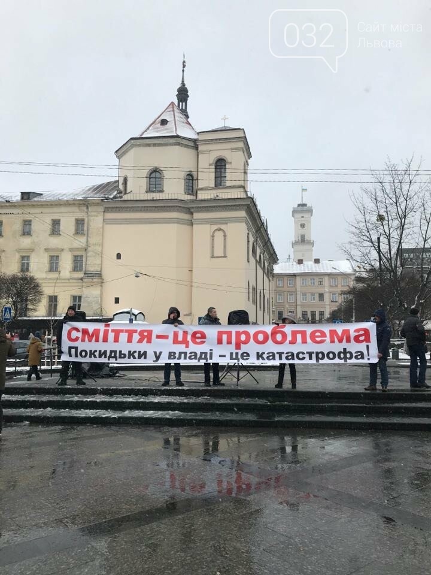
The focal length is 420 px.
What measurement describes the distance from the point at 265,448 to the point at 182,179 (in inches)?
1607

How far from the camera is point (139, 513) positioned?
12.8ft

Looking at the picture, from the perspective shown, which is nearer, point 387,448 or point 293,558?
point 293,558

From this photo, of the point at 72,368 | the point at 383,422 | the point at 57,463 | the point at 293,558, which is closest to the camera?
the point at 293,558

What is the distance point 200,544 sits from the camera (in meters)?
3.32

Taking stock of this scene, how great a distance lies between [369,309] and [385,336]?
48.2 metres

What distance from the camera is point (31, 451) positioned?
604cm

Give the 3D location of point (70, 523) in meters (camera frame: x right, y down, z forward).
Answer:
(-1.28, 2.08, 3.70)

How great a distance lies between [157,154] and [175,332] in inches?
1484

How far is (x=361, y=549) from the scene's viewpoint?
325 cm

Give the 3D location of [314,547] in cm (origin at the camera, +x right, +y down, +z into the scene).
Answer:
(78, 204, 329)

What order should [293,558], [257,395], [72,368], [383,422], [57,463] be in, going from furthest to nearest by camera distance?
[72,368], [257,395], [383,422], [57,463], [293,558]

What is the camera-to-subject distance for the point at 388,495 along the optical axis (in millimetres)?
4371

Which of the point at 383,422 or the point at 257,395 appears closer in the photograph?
the point at 383,422

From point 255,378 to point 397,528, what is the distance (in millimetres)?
8457

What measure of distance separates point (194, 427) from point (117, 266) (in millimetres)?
38396

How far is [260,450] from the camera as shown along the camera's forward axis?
601 centimetres

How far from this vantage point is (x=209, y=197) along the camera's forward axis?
43344 mm

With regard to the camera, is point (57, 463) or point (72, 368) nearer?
point (57, 463)

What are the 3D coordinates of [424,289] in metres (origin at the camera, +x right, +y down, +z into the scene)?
(13.21, 0.13, 26.53)

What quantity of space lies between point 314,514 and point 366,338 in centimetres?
642

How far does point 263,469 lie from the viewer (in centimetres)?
516

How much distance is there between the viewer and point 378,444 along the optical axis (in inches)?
251
